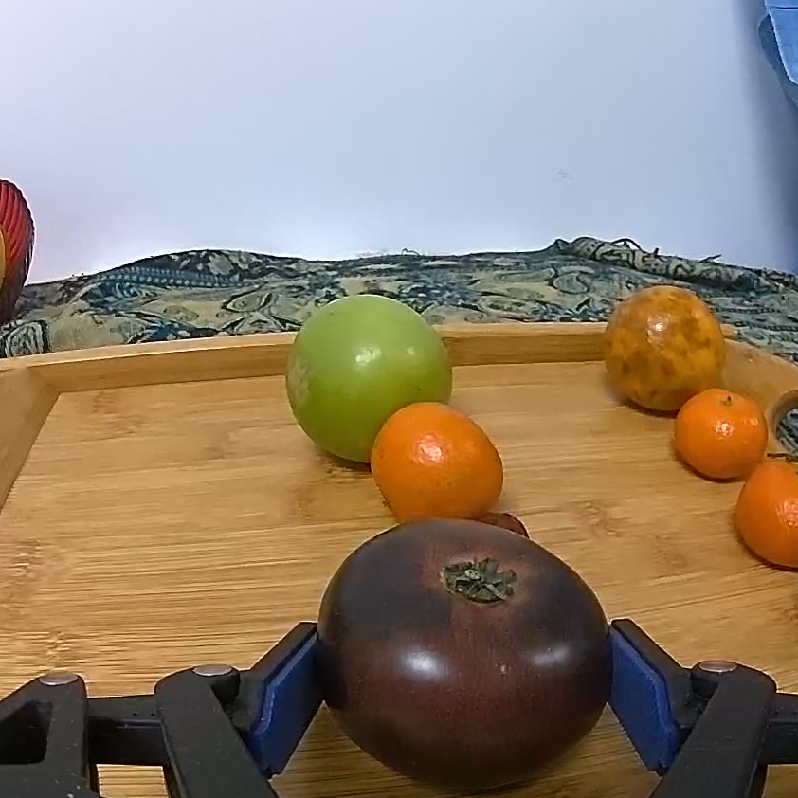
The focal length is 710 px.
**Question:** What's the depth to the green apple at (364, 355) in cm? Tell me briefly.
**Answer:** It's 23.1 centimetres away.

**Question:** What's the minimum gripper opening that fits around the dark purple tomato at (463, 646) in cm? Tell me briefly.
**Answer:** Close to 5.7 centimetres.

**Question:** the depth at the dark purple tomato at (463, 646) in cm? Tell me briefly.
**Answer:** The dark purple tomato at (463, 646) sits about 12.6 centimetres away.

